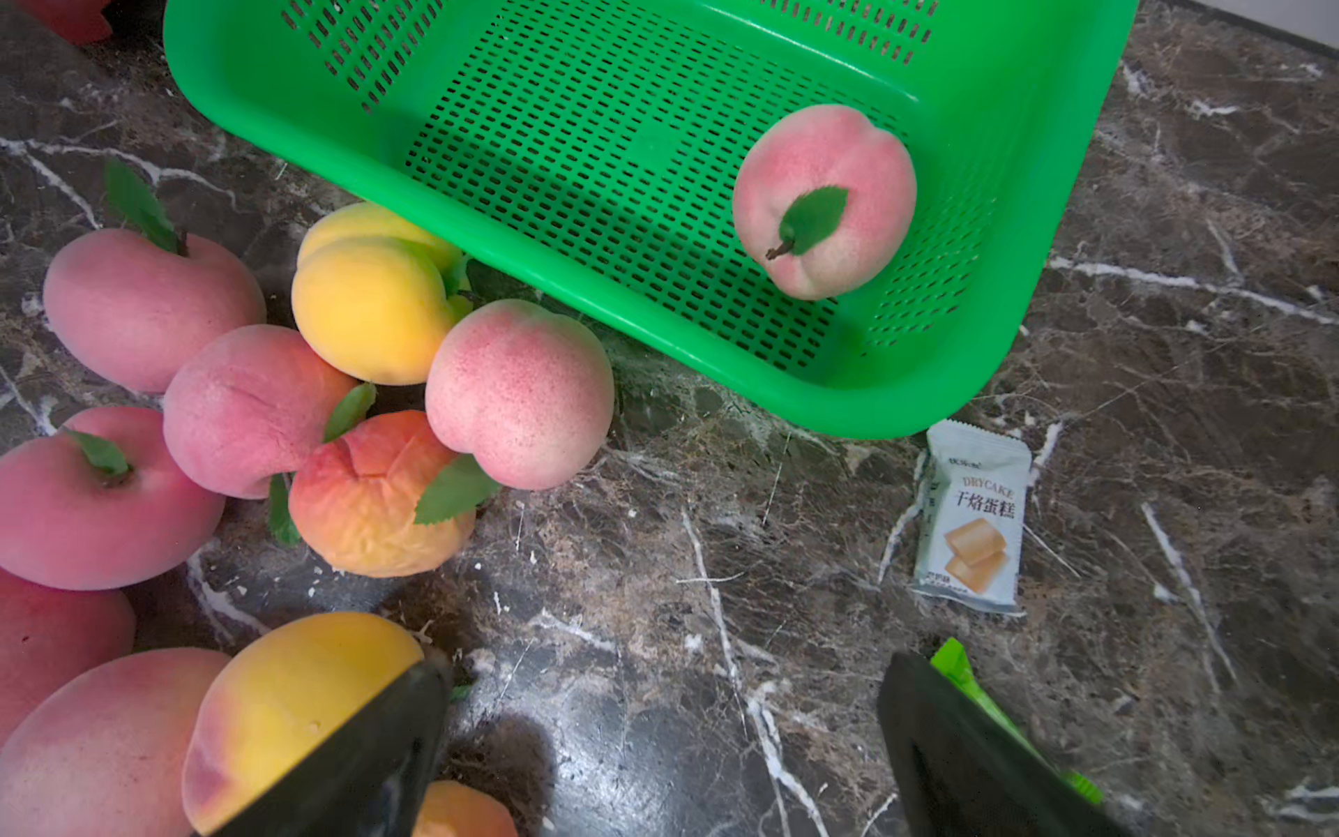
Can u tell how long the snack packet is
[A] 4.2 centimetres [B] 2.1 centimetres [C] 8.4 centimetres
C
